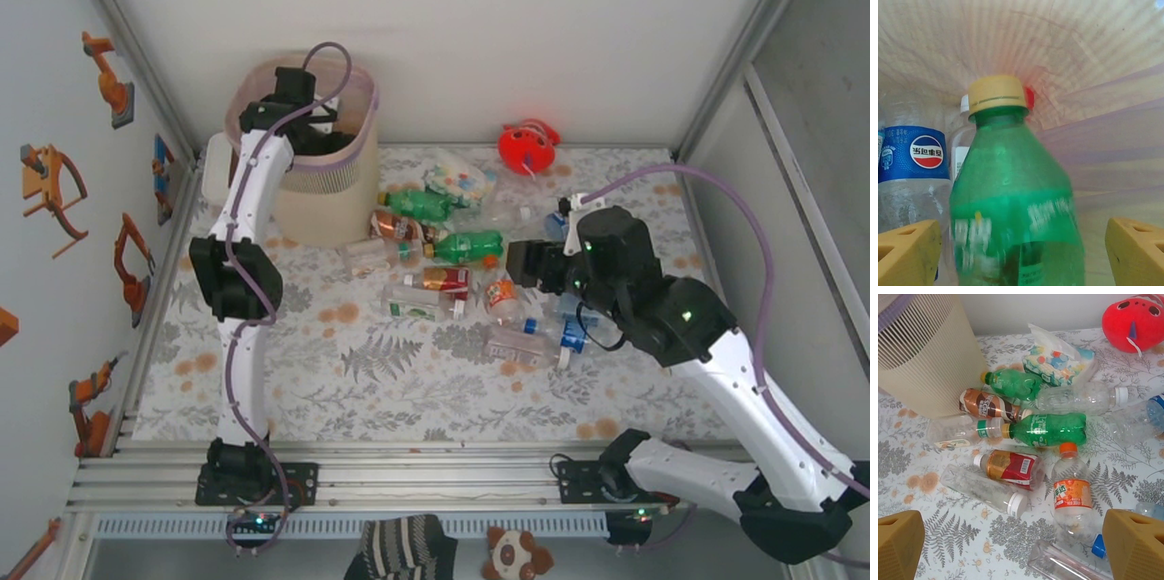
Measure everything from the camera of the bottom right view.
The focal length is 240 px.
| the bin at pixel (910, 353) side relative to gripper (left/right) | left |
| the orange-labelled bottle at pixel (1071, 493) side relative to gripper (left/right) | right |
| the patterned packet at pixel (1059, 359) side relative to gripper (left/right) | right |
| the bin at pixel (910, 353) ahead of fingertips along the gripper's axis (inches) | 14 |
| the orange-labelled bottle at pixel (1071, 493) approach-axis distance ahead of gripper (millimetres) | 207 |
